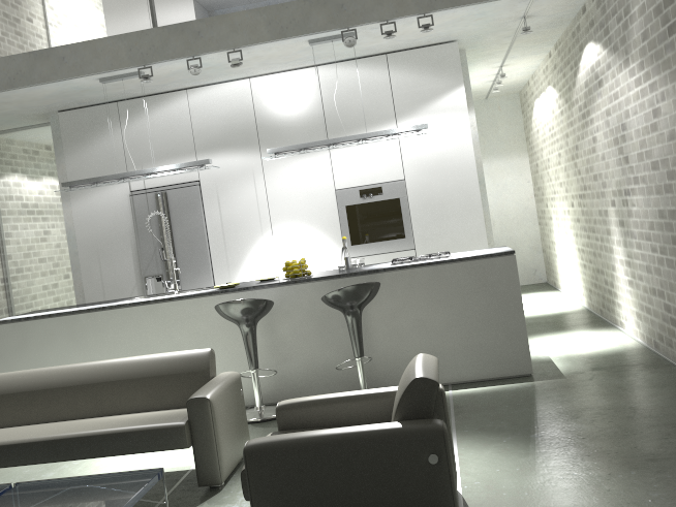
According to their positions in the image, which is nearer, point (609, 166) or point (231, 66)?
point (231, 66)

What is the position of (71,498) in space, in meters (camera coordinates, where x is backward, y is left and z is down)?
(-4.35, 1.28, 1.18)

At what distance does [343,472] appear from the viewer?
146 inches

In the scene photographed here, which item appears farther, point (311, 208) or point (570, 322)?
point (570, 322)

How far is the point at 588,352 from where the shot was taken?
26.0ft

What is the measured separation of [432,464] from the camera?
145 inches

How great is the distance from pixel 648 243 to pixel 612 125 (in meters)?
1.19

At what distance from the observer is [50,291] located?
10.3m

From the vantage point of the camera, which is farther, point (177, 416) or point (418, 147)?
point (418, 147)

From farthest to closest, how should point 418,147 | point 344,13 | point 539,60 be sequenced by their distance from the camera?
point 539,60 → point 418,147 → point 344,13

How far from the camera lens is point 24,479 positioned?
5993 mm

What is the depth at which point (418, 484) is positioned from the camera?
3688 mm

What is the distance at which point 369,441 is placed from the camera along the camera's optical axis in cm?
370

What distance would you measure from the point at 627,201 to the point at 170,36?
13.4 feet

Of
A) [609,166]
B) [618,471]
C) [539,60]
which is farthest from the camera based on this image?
[539,60]

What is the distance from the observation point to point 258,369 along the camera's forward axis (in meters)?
7.02

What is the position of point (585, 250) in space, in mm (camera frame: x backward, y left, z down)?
(-10352, -2719, -39)

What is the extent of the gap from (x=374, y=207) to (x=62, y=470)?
4.25m

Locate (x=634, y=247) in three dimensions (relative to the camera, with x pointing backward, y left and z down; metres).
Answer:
(-7.78, -2.43, -0.05)

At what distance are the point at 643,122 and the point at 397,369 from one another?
2.60 m

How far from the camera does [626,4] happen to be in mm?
6717

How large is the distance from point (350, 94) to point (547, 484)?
5449 millimetres

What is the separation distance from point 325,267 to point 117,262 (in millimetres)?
2195
